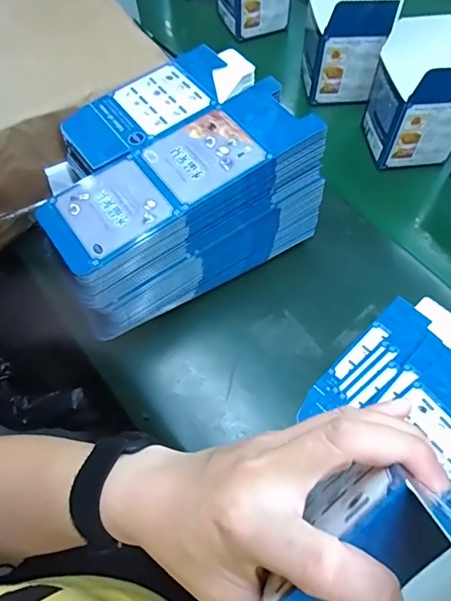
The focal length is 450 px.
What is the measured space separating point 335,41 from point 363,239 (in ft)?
0.74

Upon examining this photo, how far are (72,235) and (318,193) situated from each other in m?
0.23

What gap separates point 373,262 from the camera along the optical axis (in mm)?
463

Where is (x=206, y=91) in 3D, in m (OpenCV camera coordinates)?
(-0.017, -0.188, 0.408)

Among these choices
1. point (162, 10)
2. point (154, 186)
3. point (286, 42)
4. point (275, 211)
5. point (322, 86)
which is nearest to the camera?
point (154, 186)

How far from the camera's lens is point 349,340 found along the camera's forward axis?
424mm

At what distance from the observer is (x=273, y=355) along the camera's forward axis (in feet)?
1.38

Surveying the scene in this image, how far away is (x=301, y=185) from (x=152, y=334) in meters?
0.20

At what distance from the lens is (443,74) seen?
42.6 cm

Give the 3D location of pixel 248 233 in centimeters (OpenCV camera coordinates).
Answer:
(2.1, -6.2, 41.8)

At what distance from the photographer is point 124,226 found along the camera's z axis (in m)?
0.35

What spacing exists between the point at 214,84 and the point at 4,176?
0.687 ft

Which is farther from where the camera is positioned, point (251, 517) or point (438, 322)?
point (438, 322)

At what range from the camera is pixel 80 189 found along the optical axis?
37.1 cm

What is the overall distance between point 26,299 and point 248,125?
445 millimetres

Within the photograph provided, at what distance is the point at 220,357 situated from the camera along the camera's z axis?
425mm

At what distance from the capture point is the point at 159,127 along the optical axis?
39.5cm

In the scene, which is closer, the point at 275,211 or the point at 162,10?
the point at 275,211

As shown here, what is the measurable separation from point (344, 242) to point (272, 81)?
6.85 inches

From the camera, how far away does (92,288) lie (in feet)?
1.14

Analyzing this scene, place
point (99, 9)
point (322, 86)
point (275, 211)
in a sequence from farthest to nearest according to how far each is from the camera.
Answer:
point (322, 86), point (99, 9), point (275, 211)

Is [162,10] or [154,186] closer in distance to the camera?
[154,186]

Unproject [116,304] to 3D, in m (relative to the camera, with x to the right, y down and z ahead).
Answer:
(-0.090, 0.003, 0.375)
